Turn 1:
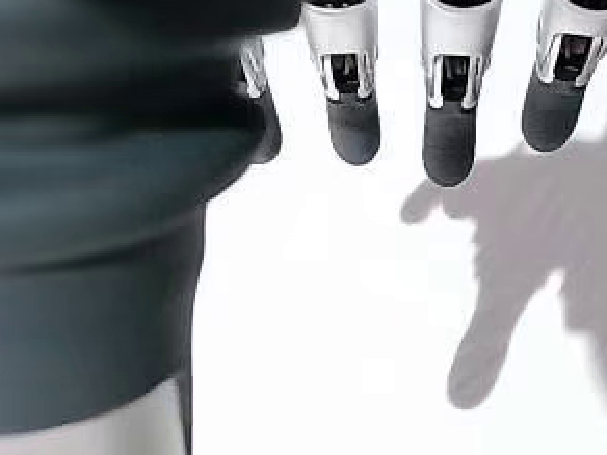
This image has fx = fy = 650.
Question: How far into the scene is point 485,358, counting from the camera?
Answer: The depth is 252 mm.

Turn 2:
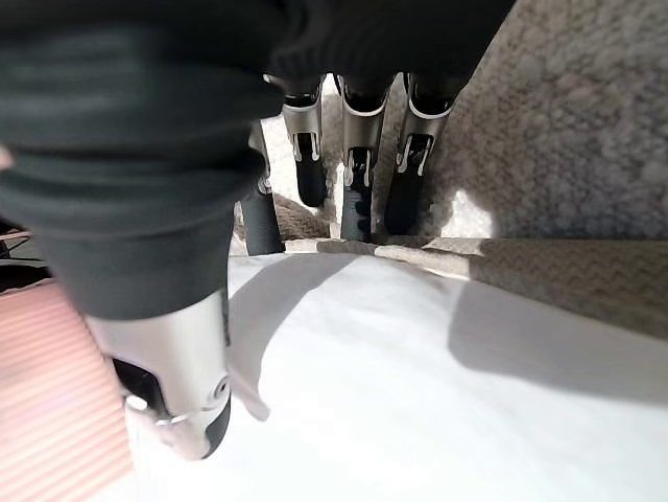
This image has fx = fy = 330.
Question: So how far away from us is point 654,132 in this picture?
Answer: Somewhere near 101 mm.

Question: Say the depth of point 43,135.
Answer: Looks like 43 mm.

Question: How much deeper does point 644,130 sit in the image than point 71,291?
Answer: Around 41 mm deeper.

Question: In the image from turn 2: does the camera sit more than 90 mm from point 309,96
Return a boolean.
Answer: True

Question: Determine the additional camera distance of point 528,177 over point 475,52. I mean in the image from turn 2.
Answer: by 55 mm

